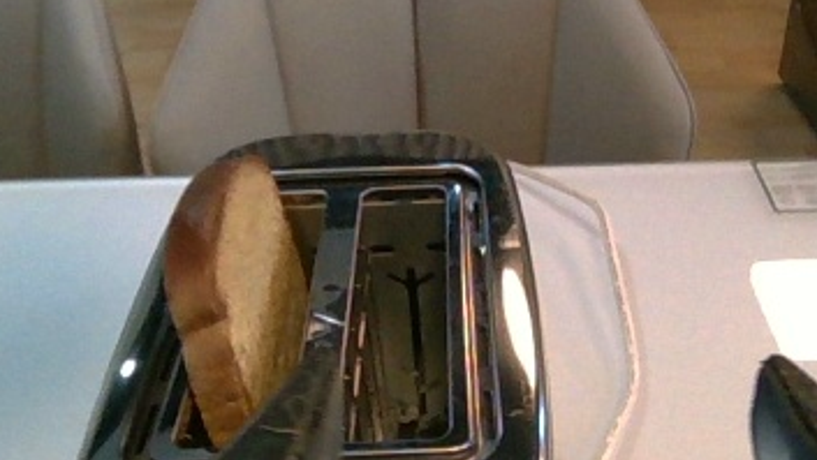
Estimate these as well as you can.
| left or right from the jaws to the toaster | Left. |
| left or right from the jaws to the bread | Left. |
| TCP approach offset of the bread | 0.181 m. |
